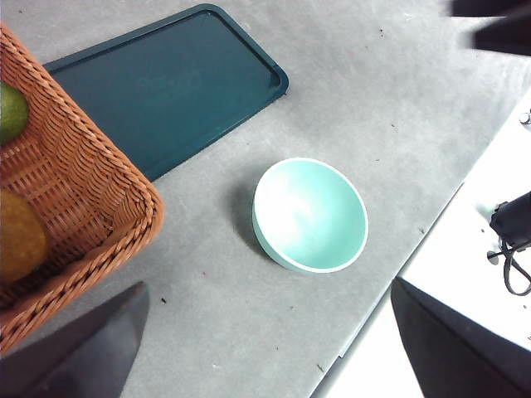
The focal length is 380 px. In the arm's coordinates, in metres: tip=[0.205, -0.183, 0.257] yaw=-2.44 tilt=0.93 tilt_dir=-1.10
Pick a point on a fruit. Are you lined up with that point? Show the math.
Fruit: at (25, 242)
Going straight down, the gripper lands at: (193, 372)
Error right in the picture ≈ -0.134 m
Error up in the picture ≈ 0.077 m
Picture right, in the arm's axes = (cos(yaw), sin(yaw)) = (cos(-2.44), sin(-2.44)) = (-0.764, -0.645)
Picture up, in the arm's axes = (-sin(yaw), cos(yaw)) = (0.645, -0.764)
Move = error right * picture right + error up * picture up = -0.134 * (-0.764, -0.645) + 0.077 * (0.645, -0.764) = (0.152, 0.028) m
Goal = tip + move = (0.205, -0.183) + (0.152, 0.028) = (0.357, -0.155) m
Length of the move = sqrt(0.152^2 + 0.028^2) = 0.155 m
Lined up (within 0.02 m)? 0.155 >= 0.02, so no
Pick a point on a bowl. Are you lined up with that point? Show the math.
Bowl: at (310, 224)
Going straight down, the gripper lands at: (193, 372)
Error right in the picture ≈ 0.115 m
Error up in the picture ≈ 0.155 m
Picture right, in the arm's axes = (cos(yaw), sin(yaw)) = (cos(-2.44), sin(-2.44)) = (-0.764, -0.645)
Picture up, in the arm's axes = (-sin(yaw), cos(yaw)) = (0.645, -0.764)
Move = error right * picture right + error up * picture up = 0.115 * (-0.764, -0.645) + 0.155 * (0.645, -0.764) = (0.012, -0.193) m
Goal = tip + move = (0.205, -0.183) + (0.012, -0.193) = (0.217, -0.376) m
Length of the move = sqrt(0.012^2 + (-0.193)^2) = 0.193 m
Lined up (within 0.02 m)? 0.193 >= 0.02, so no
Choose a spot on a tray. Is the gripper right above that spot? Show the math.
Tray: at (168, 86)
Going straight down, the gripper lands at: (193, 372)
Error right in the picture ≈ -0.060 m
Error up in the picture ≈ 0.294 m
Picture right, in the arm's axes = (cos(yaw), sin(yaw)) = (cos(-2.44), sin(-2.44)) = (-0.764, -0.645)
Picture up, in the arm's axes = (-sin(yaw), cos(yaw)) = (0.645, -0.764)
Move = error right * picture right + error up * picture up = -0.060 * (-0.764, -0.645) + 0.294 * (0.645, -0.764) = (0.235, -0.186) m
Goal = tip + move = (0.205, -0.183) + (0.235, -0.186) = (0.440, -0.369) m
Length of the move = sqrt(0.235^2 + (-0.186)^2) = 0.300 m
Lined up (within 0.02 m)? 0.300 >= 0.02, so no
